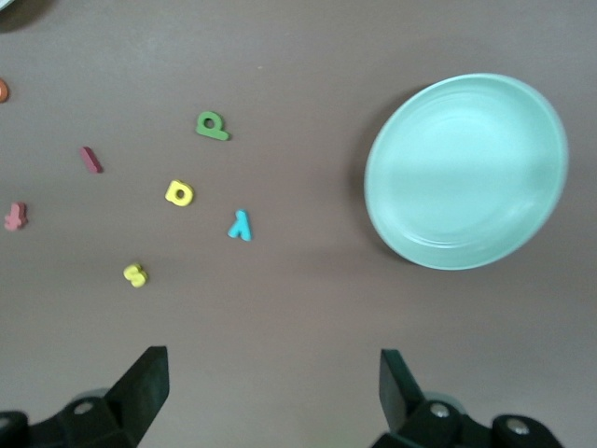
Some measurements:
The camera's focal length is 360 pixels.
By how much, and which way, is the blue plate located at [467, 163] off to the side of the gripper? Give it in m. It's 0.188 m to the right.
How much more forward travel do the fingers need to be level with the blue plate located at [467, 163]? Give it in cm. Approx. 22.4 cm.
